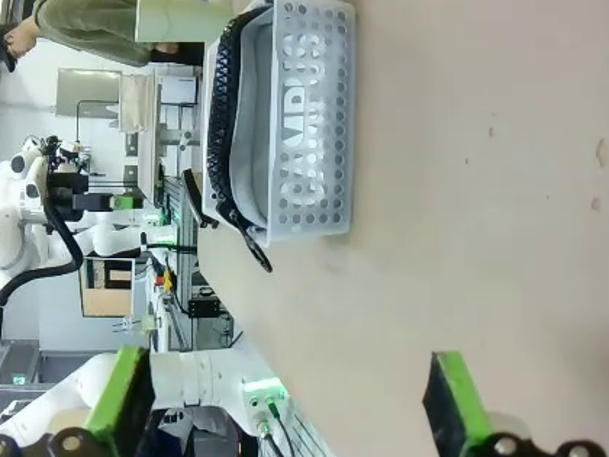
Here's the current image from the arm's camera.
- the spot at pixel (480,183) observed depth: 28 cm
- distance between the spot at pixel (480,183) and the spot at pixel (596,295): 10 cm
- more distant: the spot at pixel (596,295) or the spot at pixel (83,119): The spot at pixel (83,119)
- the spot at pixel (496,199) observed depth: 27 cm
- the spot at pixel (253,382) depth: 96 cm
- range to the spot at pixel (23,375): 391 cm
